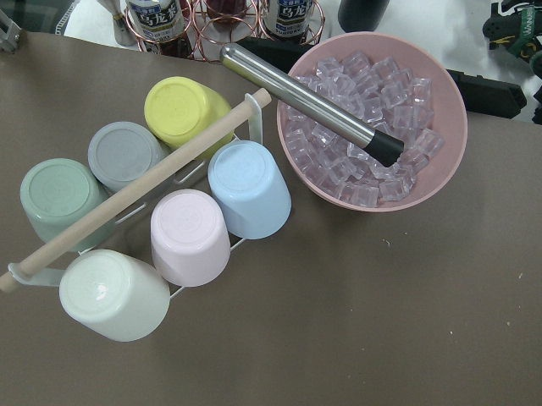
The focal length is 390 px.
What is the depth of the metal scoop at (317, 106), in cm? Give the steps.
Real size ≈ 20.4 cm
Endpoints: (223, 47), (398, 156)
Size in the image = √((398 − 223)² + (156 − 47)²) = 206 px
Distance = focal length × real size ÷ size in the image = 390 × 20.4 ÷ 206 = 38.6 cm
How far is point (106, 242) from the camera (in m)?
0.464
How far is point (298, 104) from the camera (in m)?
0.388
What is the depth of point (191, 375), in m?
0.437
